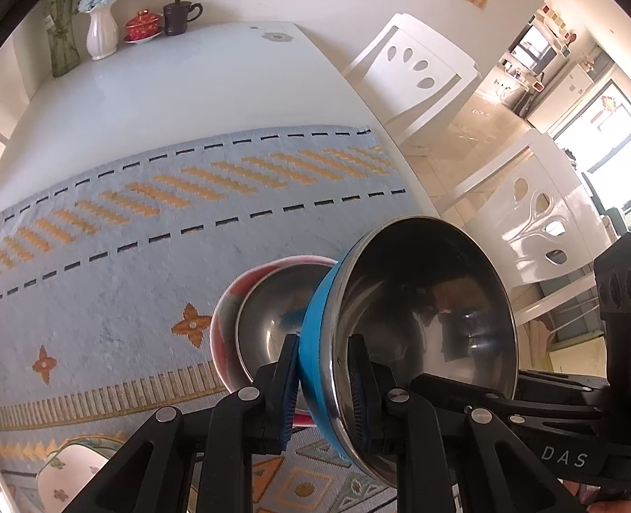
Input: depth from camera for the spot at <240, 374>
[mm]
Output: roughly 166 mm
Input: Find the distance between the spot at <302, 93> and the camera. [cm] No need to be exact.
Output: roughly 43 cm
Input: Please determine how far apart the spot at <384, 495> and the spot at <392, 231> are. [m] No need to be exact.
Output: roughly 0.27 m
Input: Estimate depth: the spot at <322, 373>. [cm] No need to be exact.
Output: roughly 8 cm
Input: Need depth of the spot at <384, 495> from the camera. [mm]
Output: roughly 198 mm
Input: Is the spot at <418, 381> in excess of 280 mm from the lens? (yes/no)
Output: no
